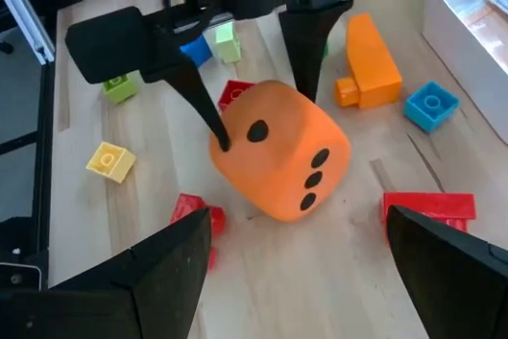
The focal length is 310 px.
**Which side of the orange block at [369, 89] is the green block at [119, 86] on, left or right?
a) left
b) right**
a)

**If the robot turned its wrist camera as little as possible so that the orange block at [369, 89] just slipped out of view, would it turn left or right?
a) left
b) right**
a)

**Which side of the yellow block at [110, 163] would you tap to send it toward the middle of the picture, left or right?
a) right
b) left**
b)

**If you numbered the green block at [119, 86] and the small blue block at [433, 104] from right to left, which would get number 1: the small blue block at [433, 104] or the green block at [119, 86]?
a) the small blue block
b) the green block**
a)

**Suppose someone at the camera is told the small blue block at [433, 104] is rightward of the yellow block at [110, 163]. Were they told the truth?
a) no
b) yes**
b)

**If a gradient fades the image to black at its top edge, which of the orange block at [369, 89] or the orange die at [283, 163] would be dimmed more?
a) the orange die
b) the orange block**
b)

